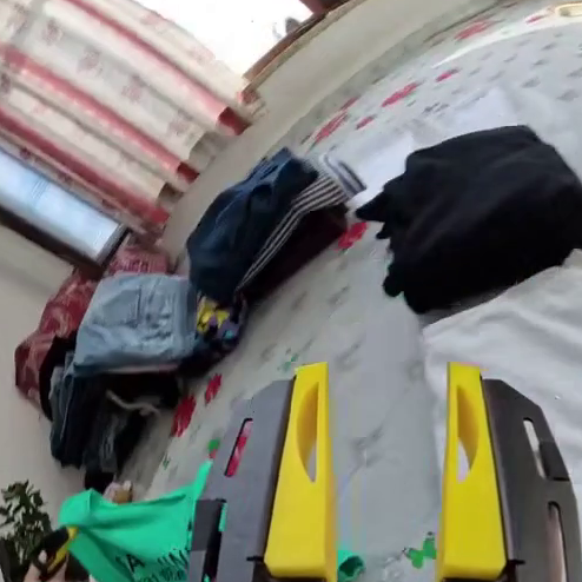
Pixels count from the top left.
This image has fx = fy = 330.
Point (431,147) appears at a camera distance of 50.8 cm.
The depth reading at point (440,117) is 75.2 cm.
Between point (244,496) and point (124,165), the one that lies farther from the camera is point (124,165).
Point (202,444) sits 69.6 cm from the camera.
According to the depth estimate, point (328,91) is 166.6 cm from the camera.
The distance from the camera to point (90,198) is 187.3 cm.
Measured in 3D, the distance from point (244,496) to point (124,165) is 215.0 cm.
